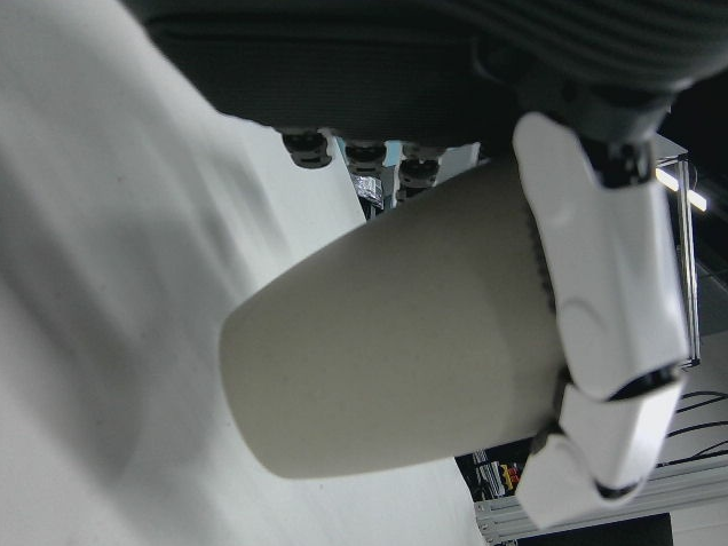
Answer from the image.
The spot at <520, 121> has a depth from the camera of 0.082m.
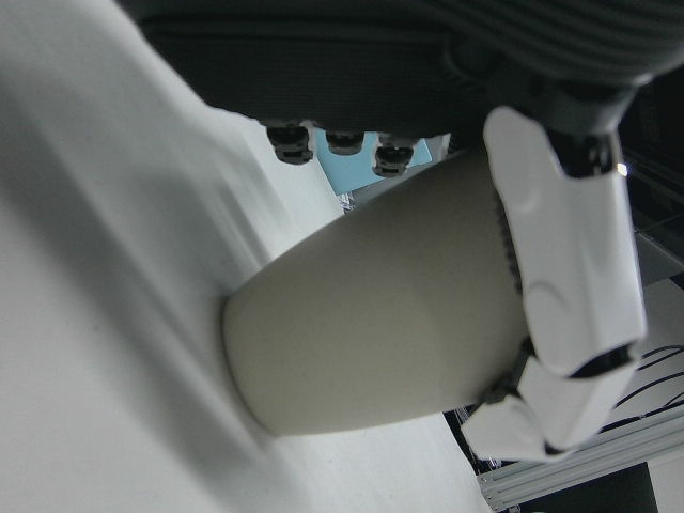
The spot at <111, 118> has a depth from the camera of 0.147m.
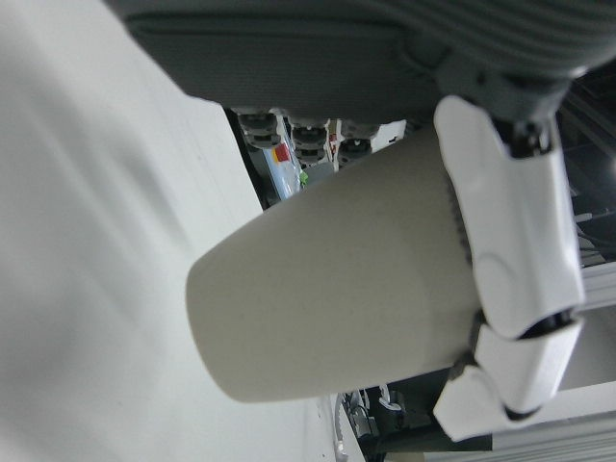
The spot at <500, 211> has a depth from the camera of 0.075m.
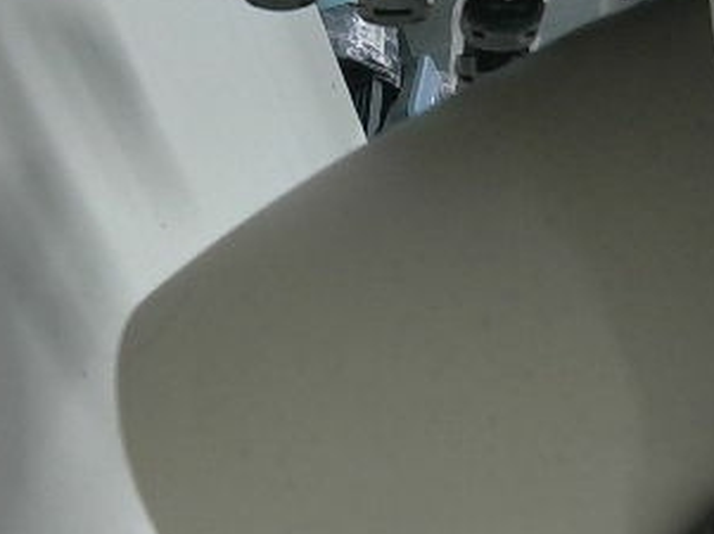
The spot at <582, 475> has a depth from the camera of 0.111m.
